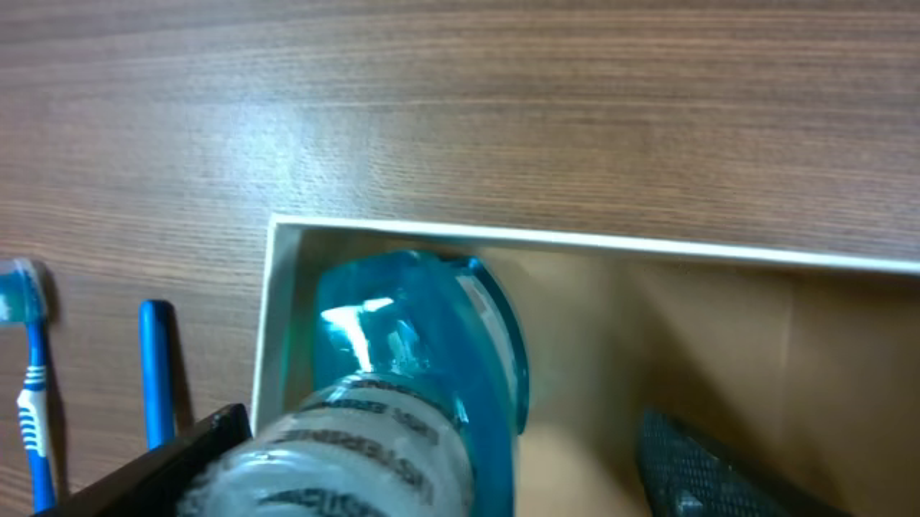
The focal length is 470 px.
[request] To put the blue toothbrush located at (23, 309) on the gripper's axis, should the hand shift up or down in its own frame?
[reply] down
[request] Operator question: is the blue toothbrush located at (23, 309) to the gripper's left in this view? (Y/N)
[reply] Y
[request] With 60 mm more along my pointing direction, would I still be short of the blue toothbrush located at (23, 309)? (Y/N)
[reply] Y
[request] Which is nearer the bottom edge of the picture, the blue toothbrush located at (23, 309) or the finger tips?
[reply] the finger tips
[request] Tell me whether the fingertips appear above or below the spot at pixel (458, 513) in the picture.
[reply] above
